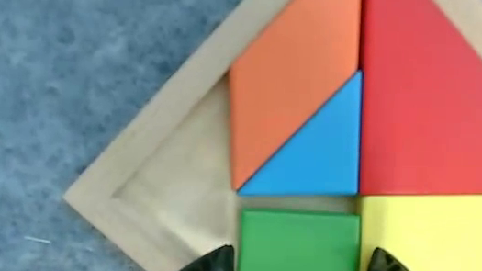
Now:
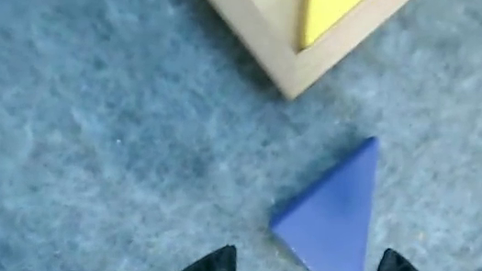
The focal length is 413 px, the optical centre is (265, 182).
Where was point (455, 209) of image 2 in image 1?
out of view
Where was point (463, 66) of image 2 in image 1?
out of view
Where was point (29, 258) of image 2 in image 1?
out of view
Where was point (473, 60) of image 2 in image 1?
out of view
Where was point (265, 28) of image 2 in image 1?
out of view
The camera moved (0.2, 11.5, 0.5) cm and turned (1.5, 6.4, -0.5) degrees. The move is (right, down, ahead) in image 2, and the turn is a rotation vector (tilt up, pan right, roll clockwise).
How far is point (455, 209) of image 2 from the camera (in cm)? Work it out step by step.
In image 1: out of view, so can't triangulate
Depth ≈ 15.8 cm
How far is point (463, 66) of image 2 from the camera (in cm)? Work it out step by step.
In image 1: out of view, so can't triangulate
Depth ≈ 14.8 cm
